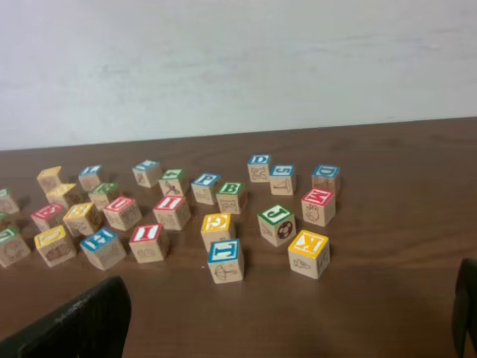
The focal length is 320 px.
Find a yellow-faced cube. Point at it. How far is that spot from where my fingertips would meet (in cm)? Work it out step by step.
Where the fingertips would meet: pixel (282, 296), depth ~ 9.5 cm
Yellow-faced cube: pixel (53, 242), depth ~ 35.9 cm
Ahead = object depth - fingertip depth = 35.9 - 9.5 = 26.4 cm
Right of the fingertips ~ -25.8 cm
Down from the fingertips ~ 3.8 cm
Total distance = sqrt(ahead**2 + right**2 + down**2) = sqrt(26.4**2 + (-25.8)**2 + 3.8**2) = 37.1 cm
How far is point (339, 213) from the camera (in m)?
0.39
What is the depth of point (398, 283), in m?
0.29
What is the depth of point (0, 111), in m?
0.67
